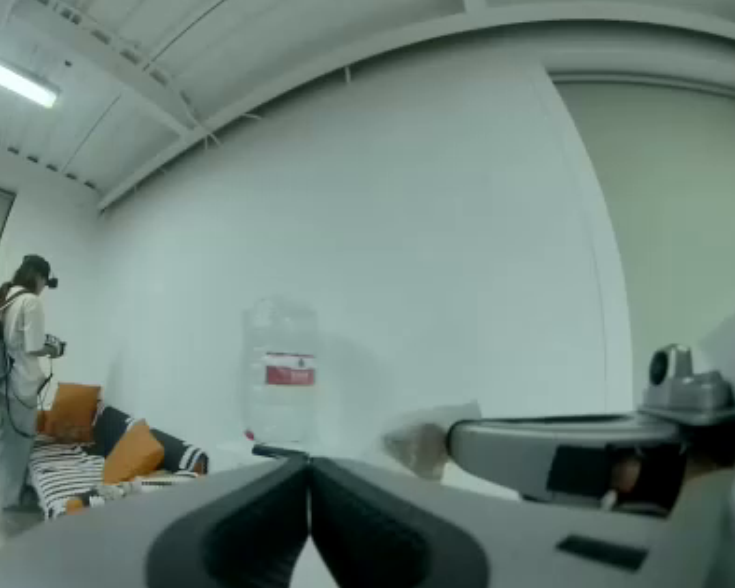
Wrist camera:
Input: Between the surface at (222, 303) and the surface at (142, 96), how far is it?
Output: Approx. 1.53 metres.
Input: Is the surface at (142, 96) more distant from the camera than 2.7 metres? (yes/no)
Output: No.
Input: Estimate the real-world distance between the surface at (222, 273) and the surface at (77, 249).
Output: Approx. 2.41 metres.
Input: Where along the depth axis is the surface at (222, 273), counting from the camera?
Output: Approx. 1.41 metres.
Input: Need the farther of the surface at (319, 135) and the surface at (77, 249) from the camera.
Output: The surface at (77, 249).
